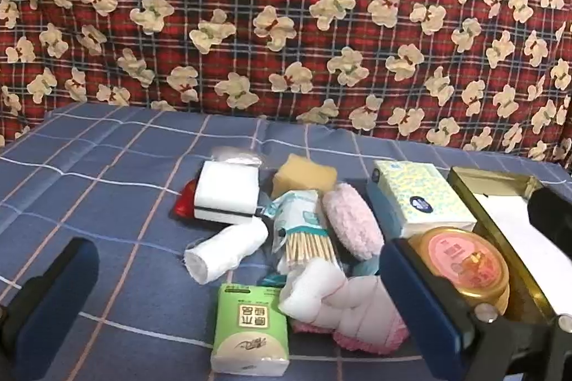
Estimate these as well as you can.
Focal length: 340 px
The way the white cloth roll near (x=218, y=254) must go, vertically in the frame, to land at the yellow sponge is up.
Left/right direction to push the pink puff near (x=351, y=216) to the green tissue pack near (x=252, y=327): left.
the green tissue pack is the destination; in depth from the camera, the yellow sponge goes closer
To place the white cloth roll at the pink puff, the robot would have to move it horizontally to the right in the image.
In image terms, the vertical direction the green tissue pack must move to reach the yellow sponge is up.
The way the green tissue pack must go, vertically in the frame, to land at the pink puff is up.
